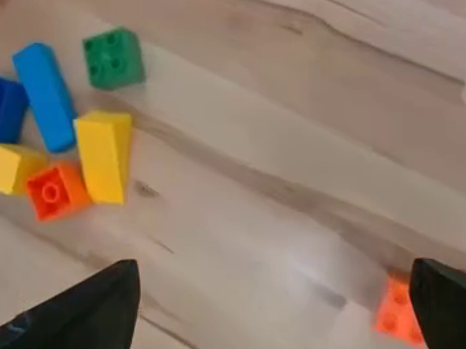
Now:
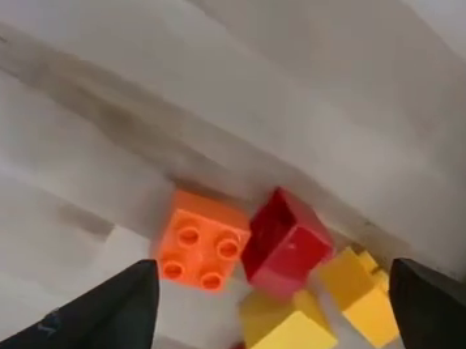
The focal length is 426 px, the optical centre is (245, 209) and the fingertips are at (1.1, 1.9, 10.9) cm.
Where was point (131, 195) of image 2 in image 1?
[358, 278]
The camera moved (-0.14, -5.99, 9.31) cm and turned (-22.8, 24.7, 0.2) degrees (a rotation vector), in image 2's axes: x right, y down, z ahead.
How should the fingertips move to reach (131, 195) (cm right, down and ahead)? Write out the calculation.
In image 1: (358, 278)
Lens distortion: small
Without the rotation = (358, 278) rotated by (22.8, -24.7, -0.2) degrees = (169, 103)
Parallax in y = 103 - 195 = -92 px
Pixels from centre = 103 - 209 = -106 px
Depth = (focal length × move down - pixels from centre × move ahead) / parallax = (426 × (-5.99) - (-106) × 9.31) / (-92) = (-2551.74 - (-986.86)) / (-92) = -1564.88 / (-92) = 17.0 cm
Right of the camera = (x - centre x) × depth / focal length = (131 - 245) × 17.0 / 426 = -4.5 cm
Down from the camera = (y - centre y) × depth / focal length = (195 - 209) × 17.0 / 426 = -0.6 cm
Offset = (right, down, depth) - fingertips = (-4.5, -0.6, 17.0) - (1.1, 1.9, 10.9) = (-5.6, -2.5, 6.1) cm
If I closed now, would that point be between the fingertips? no
